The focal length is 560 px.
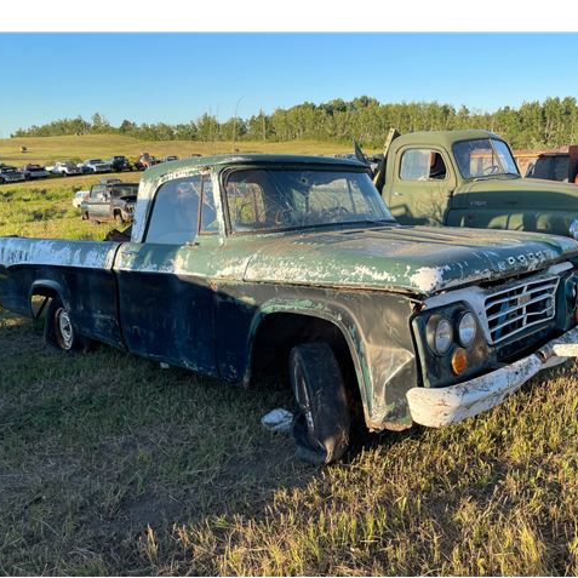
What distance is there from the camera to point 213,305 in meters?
3.50

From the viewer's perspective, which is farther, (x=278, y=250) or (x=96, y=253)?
(x=96, y=253)

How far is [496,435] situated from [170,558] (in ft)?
6.38

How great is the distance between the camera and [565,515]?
2504 millimetres

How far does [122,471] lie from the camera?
10.5ft

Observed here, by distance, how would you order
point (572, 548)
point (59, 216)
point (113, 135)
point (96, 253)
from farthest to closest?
1. point (113, 135)
2. point (59, 216)
3. point (96, 253)
4. point (572, 548)

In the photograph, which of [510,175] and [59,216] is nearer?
[510,175]

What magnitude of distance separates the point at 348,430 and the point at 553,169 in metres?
8.62

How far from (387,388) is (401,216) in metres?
5.03

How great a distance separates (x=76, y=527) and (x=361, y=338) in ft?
5.40

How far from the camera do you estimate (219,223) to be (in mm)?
3630

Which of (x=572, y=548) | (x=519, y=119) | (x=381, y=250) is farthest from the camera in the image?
(x=519, y=119)

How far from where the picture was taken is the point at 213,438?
3441 mm

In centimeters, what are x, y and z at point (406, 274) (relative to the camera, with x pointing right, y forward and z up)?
(53, 254, 7)

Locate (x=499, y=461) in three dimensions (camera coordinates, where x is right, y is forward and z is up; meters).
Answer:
(1.16, 3.03, -0.95)

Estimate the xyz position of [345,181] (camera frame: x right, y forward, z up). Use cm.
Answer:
(42, 412, 79)

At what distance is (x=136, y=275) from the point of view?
407cm

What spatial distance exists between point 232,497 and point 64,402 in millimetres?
1908

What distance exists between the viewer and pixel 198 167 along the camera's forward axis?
3.87 metres

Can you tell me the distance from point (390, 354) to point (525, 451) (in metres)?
1.12

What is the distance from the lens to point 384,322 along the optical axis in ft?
8.61

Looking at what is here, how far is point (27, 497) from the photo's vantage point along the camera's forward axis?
9.78 ft

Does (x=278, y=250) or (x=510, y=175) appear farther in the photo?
(x=510, y=175)
